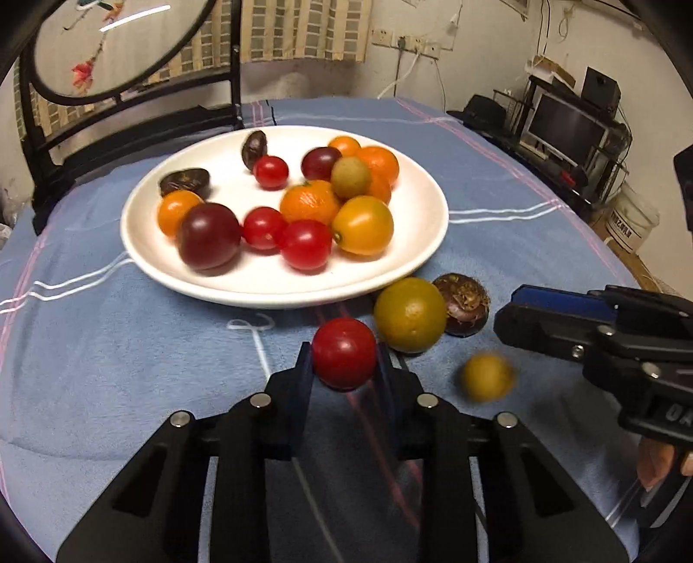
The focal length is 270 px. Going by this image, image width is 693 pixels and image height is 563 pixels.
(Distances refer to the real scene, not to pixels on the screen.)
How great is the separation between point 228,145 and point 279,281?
193 millimetres

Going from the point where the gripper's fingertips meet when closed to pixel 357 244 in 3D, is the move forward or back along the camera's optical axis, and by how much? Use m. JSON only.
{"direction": "forward", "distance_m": 0.022}

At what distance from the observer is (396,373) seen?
9.3 centimetres

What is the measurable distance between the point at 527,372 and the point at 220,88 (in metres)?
1.114

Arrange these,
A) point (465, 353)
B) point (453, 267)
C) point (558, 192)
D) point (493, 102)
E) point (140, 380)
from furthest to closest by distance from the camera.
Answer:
point (493, 102) → point (558, 192) → point (453, 267) → point (465, 353) → point (140, 380)

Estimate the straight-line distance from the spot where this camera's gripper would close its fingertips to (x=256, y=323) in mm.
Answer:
49

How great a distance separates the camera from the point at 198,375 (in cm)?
11.5

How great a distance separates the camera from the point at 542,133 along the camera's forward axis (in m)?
0.911

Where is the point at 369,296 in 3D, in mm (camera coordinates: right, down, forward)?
(16, 7, 159)

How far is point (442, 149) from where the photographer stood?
351mm

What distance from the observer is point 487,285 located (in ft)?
0.574

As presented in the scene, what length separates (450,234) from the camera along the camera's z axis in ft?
0.678

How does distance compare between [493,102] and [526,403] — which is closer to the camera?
[526,403]

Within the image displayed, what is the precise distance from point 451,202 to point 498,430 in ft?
0.772

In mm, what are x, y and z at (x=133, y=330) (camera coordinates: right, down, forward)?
(-126, 27, 123)

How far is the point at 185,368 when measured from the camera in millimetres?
116

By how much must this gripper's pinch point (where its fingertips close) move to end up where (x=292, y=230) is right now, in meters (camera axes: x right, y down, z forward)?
(-0.028, -0.065, 0.013)

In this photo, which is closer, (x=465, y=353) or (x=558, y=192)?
(x=465, y=353)

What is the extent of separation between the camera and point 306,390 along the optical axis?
96mm

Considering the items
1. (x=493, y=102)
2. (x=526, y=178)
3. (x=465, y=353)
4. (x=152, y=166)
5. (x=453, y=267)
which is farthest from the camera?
(x=493, y=102)

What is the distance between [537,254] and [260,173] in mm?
269

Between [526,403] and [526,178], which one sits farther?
[526,178]

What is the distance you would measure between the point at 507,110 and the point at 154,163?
149.2cm

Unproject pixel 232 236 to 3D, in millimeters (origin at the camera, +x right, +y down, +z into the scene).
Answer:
(-61, -27, 138)

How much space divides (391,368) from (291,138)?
270mm

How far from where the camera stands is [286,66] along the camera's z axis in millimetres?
730

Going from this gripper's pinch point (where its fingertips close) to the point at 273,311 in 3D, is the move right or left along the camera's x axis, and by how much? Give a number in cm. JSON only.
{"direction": "left", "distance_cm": 3.9}
